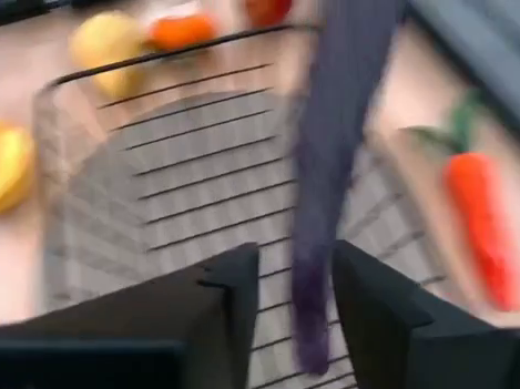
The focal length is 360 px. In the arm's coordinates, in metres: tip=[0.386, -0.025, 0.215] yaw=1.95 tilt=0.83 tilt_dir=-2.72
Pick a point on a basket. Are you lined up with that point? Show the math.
Basket: pixel (157, 167)
Where the gripper would land if lowered vertically: (279, 343)
Offset right in the picture ≈ -0.125 m
Offset up in the picture ≈ 0.176 m
Picture right, in the arm's axes = (cos(yaw), sin(yaw)) = (cos(1.95), sin(1.95)) = (-0.370, 0.929)
Picture up, in the arm's axes = (-sin(yaw), cos(yaw)) = (-0.929, -0.370)
Move = offset right × picture right + offset up × picture up = -0.125 × (-0.370, 0.929) + 0.176 × (-0.929, -0.370) = (-0.117, -0.181) m
Target = tip + move = (0.386, -0.025) + (-0.117, -0.181) = (0.269, -0.206) m
Length of the move = √((-0.117)² + (-0.181)²) = 0.216 m
Lined up (within 0.02 m)? 0.216 ≥ 0.02, so no
